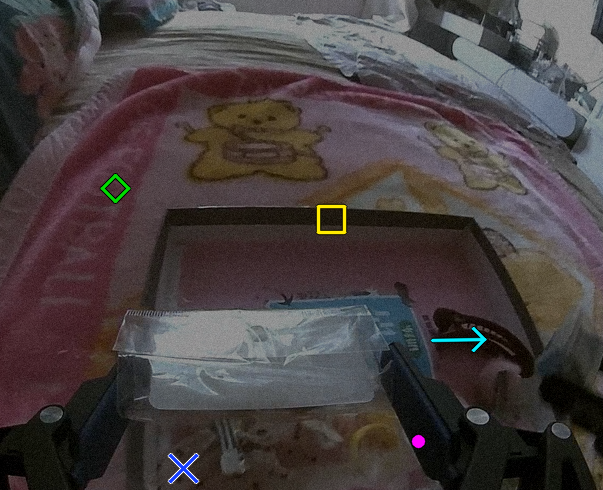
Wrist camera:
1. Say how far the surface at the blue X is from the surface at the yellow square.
22cm
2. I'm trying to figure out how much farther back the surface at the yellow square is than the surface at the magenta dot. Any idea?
21cm
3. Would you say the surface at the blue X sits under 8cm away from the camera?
No
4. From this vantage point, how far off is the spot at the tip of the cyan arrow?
23cm
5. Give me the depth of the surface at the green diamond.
30cm
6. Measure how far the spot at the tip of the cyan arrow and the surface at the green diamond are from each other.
38cm
